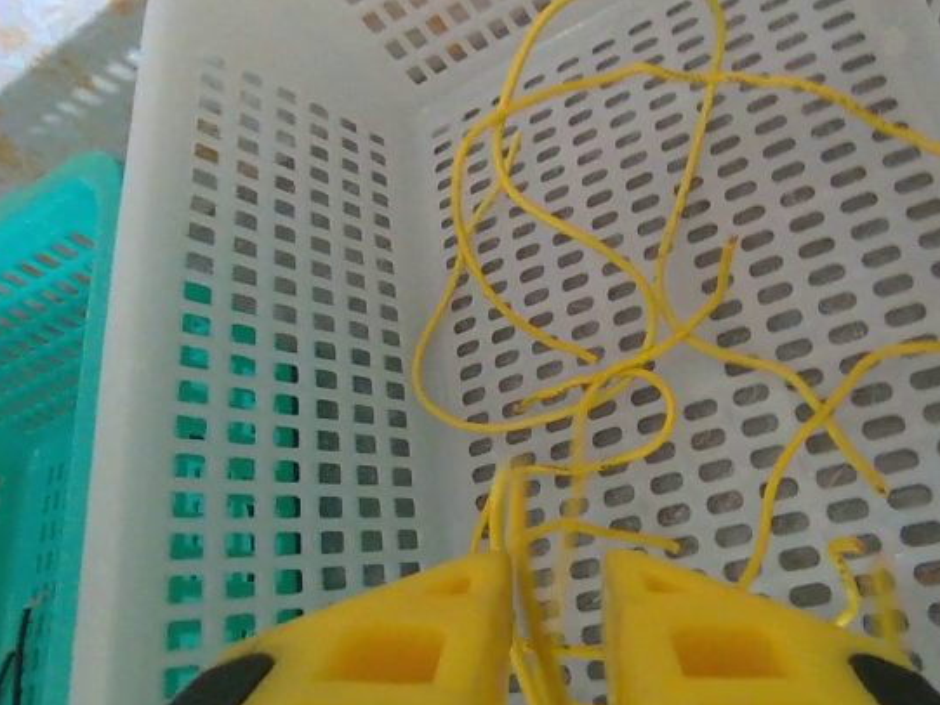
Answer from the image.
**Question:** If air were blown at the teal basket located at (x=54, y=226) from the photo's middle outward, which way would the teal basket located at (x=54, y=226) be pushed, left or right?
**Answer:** Left

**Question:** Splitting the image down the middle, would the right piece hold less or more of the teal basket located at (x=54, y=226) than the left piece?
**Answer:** Less

